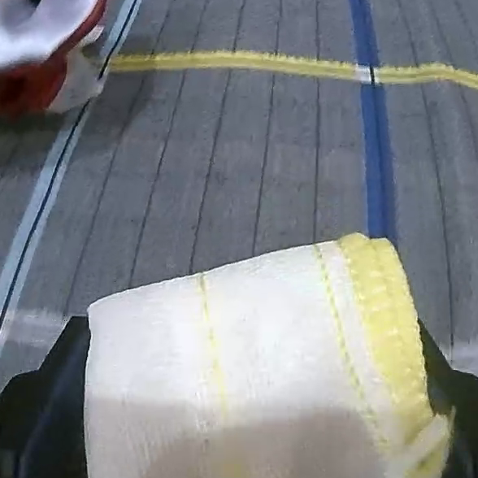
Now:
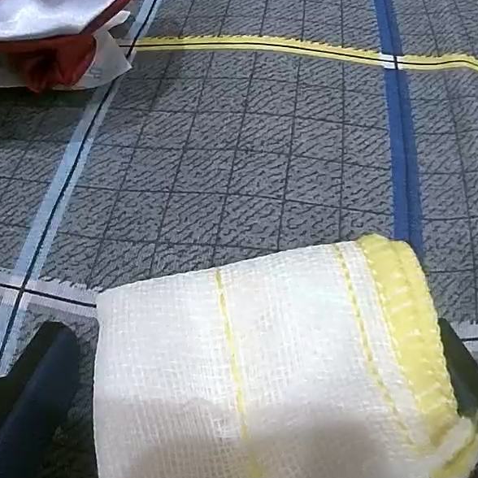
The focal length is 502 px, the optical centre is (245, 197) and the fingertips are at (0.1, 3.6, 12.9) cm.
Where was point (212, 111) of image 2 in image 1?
[184, 135]
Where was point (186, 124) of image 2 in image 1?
[158, 149]
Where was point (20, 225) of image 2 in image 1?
out of view
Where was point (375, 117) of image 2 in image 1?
[350, 136]
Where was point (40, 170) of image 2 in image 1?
[14, 199]
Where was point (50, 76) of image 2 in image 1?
[21, 102]
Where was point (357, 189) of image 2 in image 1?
[331, 213]
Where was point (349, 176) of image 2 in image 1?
[324, 200]
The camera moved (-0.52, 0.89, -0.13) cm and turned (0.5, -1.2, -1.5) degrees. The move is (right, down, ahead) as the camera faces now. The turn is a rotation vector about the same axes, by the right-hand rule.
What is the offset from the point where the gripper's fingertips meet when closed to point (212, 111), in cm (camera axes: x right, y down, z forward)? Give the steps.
In image 1: (184, 135)
Lens distortion: small
Corrected for the turn = (184, 135) rotated by (-0.5, 1.2, 1.5) degrees = (196, 138)
Disparity in y = 138 - 111 = 27 px
Pixels from centre = 138 - 197 = -59 px
Depth = (focal length * move down - pixels from centre * move ahead) / disparity = (502 * 0.89 - (-59) * (-0.13)) / 27 = (446.78 - 7.67) / 27 = 439.11 / 27 = 16.3 cm
Right of the camera = (x - centre x) * depth / focal length = (212 - 245) * 16.3 / 502 = -1.1 cm
Down from the camera = (y - centre y) * depth / focal length = (111 - 197) * 16.3 / 502 = -2.8 cm
Offset = (right, down, depth) - fingertips = (-1.1, -2.8, 16.3) - (0.1, 3.6, 12.9) = (-1.2, -6.4, 3.4) cm
Is that point where the fingertips would close? no
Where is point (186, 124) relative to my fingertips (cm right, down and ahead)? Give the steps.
In image 1: (158, 149)
Lens distortion: small
Corrected for the turn = (158, 149) rotated by (-0.5, 1.2, 1.5) degrees = (170, 151)
Disparity in y = 151 - 124 = 27 px
Pixels from centre = 151 - 197 = -46 px
Depth = (focal length * move down - pixels from centre * move ahead) / disparity = (502 * 0.89 - (-46) * (-0.13)) / 27 = (446.78 - 5.98) / 27 = 440.8 / 27 = 16.3 cm
Right of the camera = (x - centre x) * depth / focal length = (186 - 245) * 16.3 / 502 = -1.9 cm
Down from the camera = (y - centre y) * depth / focal length = (124 - 197) * 16.3 / 502 = -2.4 cm
Offset = (right, down, depth) - fingertips = (-1.9, -2.4, 16.3) - (0.1, 3.6, 12.9) = (-2.0, -6.0, 3.4) cm
Is that point where the fingertips would close? no
